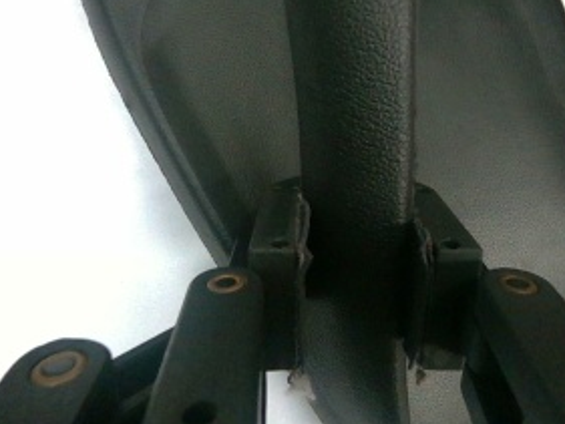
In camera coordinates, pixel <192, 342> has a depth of 6.2cm.
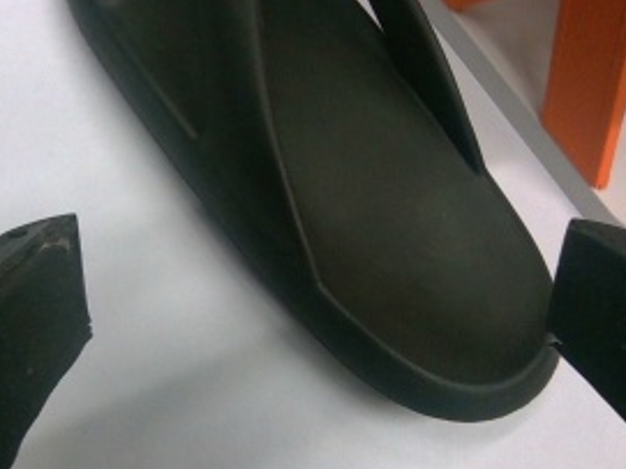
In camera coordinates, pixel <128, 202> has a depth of 18.3cm.
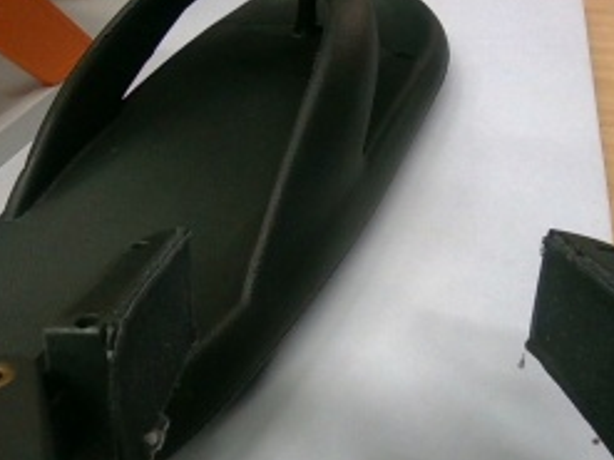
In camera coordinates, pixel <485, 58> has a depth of 27.1cm.
